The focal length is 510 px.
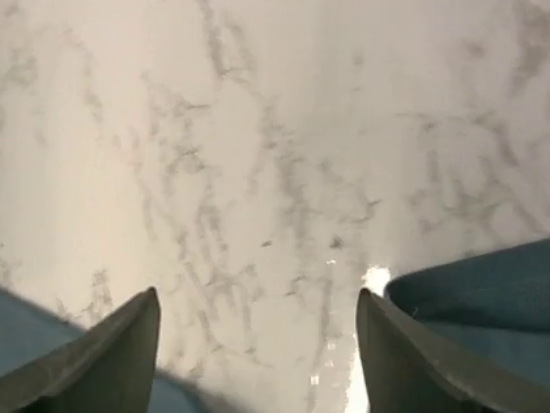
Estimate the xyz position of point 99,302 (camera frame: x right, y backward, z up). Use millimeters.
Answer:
(-110, -316, -61)

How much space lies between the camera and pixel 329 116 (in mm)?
238

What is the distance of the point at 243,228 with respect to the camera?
26.2 cm

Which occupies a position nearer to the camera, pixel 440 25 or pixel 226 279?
pixel 440 25

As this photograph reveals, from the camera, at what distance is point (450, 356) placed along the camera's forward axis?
0.095 m

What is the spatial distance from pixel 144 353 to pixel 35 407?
0.060m

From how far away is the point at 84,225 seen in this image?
0.323m

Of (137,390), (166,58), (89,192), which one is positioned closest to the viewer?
(137,390)

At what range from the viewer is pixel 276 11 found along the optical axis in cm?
25.3

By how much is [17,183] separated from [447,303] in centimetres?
30.1

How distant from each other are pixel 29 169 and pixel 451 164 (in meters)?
0.282

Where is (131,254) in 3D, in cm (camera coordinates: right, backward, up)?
(-8.6, -30.2, -2.9)

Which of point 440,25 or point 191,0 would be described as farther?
point 191,0

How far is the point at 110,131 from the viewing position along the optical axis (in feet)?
1.022

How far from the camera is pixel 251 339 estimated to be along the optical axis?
0.259m

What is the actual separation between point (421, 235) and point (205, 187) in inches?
4.60

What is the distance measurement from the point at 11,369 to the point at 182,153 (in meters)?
0.222

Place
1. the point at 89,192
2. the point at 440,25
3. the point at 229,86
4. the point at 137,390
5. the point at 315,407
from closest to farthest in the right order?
the point at 137,390, the point at 440,25, the point at 315,407, the point at 229,86, the point at 89,192

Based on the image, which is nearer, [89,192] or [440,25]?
[440,25]

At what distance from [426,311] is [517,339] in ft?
0.116

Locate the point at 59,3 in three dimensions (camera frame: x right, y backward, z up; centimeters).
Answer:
(-14.1, -33.6, 13.3)

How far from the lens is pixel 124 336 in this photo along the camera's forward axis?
11.1cm

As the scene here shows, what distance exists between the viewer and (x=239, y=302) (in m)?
0.262
